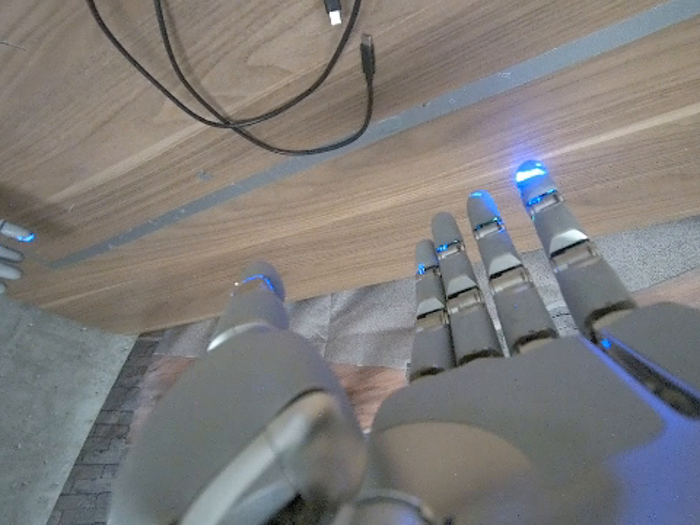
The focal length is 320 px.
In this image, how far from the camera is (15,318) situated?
77.4cm

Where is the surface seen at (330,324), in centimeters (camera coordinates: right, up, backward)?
(-3.4, -11.1, -62.8)

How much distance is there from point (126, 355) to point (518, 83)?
102.4cm

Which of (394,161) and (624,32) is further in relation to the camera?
(394,161)

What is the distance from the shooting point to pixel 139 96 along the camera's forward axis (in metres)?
0.351

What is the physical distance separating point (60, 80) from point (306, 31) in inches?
9.51

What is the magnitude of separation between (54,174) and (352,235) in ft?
1.201

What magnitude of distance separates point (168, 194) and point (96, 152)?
0.075 meters

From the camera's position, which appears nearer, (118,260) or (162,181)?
(162,181)

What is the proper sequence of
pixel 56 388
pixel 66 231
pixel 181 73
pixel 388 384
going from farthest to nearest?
1. pixel 56 388
2. pixel 66 231
3. pixel 388 384
4. pixel 181 73

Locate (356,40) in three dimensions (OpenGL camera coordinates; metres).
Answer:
(0.008, 0.169, -0.279)

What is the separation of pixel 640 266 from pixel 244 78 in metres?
0.548

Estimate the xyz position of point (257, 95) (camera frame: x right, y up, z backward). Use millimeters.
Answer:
(-85, 145, -331)

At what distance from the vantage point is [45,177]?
0.459 meters

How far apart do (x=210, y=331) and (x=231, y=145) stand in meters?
0.505

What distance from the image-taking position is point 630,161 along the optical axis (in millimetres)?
327

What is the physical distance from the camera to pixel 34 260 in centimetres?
63.0

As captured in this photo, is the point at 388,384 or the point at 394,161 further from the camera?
the point at 388,384

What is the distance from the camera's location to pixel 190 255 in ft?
1.876

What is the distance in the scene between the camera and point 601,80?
10.63 inches

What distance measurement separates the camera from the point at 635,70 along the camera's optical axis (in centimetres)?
26.0

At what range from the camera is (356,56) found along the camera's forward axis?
0.289m

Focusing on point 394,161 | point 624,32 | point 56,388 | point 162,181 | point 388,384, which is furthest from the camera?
point 56,388
